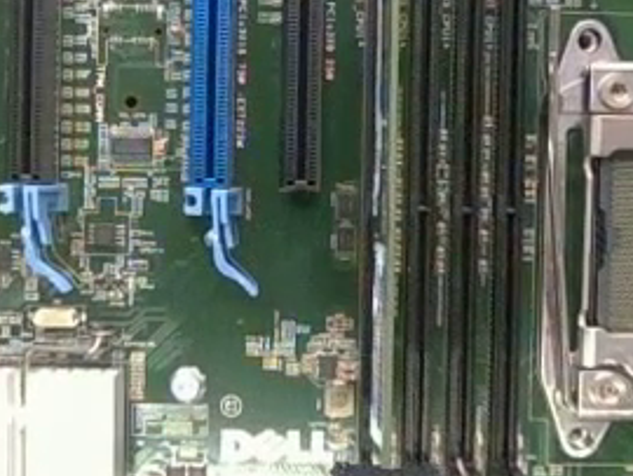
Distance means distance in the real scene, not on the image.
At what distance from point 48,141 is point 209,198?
0.131ft

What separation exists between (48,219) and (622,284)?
0.133m

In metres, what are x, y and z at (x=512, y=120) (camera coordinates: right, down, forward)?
(0.046, -0.028, 0.215)

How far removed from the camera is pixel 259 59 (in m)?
0.216

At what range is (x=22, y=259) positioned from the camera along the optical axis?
0.219 m

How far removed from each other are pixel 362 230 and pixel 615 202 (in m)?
0.060

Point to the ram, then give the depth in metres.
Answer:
(383,151), 0.216 metres

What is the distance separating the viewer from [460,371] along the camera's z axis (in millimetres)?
218

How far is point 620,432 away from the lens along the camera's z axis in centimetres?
22.0

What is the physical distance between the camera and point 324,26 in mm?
214

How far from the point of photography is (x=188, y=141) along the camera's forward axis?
0.217 m

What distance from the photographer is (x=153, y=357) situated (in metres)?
0.220

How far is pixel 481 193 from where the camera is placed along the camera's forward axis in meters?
0.216

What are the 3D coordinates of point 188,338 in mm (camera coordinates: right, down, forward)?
(-30, 24, 220)

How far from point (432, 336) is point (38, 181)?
97 millimetres
